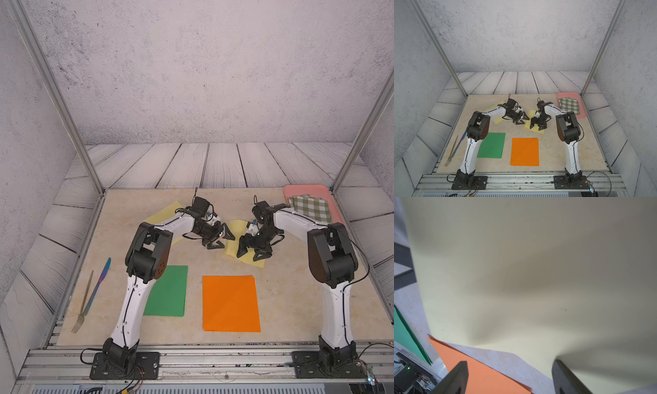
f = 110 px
Please say distance from gripper finger tip until the green paper seen at (400, 329). In inches, please. Tell me briefly. -> Something like 11.2 inches.
